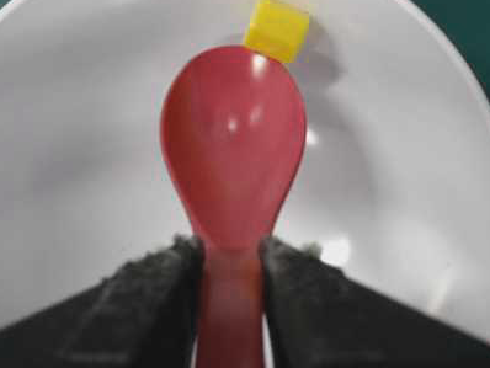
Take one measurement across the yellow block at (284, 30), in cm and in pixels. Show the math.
Physical span ~ 1.7 cm
Opposite edges: (250, 17), (305, 39)
Apparent span = sqrt((305 - 250)**2 + (39 - 17)**2) = 59 px
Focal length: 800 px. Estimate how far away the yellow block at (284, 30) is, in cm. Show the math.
Depth = focal length * physical span / apparent span = 800 * 1.7 / 59 = 23.1 cm
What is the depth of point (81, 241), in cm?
26.1
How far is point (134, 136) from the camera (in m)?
0.26
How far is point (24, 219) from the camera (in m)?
0.24
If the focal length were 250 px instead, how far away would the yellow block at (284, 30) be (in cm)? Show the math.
Depth = focal length * physical span / apparent span = 250 * 1.7 / 59 = 7.2 cm
